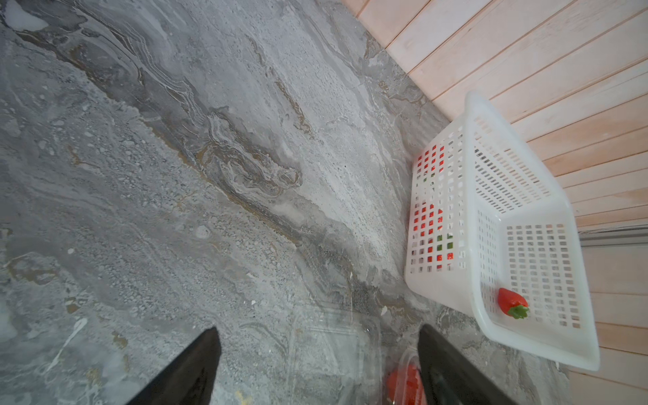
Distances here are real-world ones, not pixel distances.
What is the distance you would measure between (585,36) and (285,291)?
531mm

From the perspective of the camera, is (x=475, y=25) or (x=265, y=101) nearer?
(x=265, y=101)

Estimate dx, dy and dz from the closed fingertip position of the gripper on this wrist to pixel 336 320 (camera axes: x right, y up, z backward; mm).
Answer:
(19, -59, -139)

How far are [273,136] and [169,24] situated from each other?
12.7cm

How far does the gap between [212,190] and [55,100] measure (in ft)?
0.37

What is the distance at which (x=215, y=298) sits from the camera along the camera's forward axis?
0.18m

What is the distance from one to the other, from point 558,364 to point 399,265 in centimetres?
52.6

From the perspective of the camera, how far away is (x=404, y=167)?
0.34 meters

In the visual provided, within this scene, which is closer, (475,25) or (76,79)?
(76,79)

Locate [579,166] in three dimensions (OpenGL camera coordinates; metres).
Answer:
(0.574, 0.084, -0.496)

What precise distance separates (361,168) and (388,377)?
0.23 meters

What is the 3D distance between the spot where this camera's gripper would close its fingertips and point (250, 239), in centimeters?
12.8

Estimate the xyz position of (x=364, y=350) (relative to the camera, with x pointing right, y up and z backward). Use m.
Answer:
(0.050, -0.144, -0.244)

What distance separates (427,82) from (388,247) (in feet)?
1.09

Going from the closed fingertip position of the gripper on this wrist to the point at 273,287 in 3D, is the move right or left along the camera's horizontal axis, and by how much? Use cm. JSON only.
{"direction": "left", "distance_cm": 4.1}

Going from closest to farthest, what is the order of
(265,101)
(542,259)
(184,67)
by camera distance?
(184,67) → (265,101) → (542,259)

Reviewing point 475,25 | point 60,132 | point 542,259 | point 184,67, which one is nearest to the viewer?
point 60,132

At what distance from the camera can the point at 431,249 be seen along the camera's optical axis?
264 millimetres

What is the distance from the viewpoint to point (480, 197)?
0.42m

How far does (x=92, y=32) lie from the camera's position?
0.18 meters

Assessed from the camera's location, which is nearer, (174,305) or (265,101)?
(174,305)

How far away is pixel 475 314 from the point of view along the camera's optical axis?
0.648 feet

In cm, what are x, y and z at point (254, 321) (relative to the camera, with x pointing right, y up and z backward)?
(-5.4, -9.1, -19.3)

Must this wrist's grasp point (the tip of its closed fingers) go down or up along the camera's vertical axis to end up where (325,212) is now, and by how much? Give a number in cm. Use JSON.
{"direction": "up", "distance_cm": 4.5}

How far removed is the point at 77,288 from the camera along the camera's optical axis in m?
0.14

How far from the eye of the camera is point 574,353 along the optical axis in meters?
0.31

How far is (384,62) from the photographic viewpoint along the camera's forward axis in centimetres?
37.3
